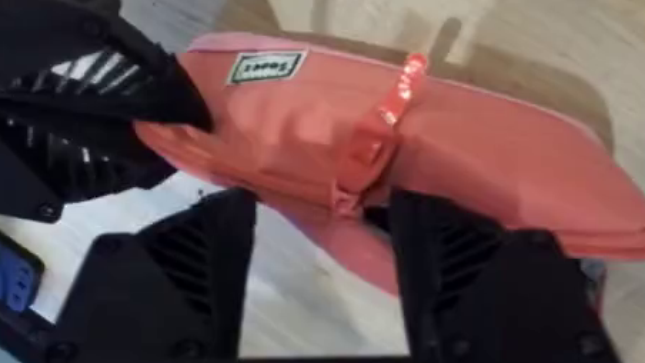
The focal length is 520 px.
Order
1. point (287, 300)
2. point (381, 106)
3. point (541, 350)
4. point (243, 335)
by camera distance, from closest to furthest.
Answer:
point (541, 350) < point (381, 106) < point (287, 300) < point (243, 335)

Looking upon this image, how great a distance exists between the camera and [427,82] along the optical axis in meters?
0.231

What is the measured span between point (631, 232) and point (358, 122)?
10.7 centimetres

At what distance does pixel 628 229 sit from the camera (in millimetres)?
180

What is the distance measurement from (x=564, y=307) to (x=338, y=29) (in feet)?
0.589

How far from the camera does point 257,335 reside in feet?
1.276

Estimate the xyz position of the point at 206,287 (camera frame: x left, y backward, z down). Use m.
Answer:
(0.030, -0.134, 0.027)

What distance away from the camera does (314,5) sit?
0.836 feet

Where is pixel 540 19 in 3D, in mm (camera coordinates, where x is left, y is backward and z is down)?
(-95, -227, -71)

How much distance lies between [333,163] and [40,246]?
315mm

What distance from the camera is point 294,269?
0.345 meters

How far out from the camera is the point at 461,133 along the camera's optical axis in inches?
8.38

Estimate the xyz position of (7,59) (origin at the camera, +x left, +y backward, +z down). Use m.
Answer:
(0.104, -0.170, -0.040)

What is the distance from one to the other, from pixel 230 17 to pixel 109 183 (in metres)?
0.112

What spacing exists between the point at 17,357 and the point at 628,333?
2.350 metres

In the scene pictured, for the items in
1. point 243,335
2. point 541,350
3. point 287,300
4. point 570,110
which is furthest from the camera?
point 243,335

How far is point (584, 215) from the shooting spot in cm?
18.6

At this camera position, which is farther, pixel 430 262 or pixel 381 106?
pixel 381 106

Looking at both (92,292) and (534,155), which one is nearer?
(92,292)

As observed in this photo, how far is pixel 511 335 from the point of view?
0.111m

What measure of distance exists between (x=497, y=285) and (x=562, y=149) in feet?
0.296

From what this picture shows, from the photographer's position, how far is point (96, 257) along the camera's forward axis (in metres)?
0.136
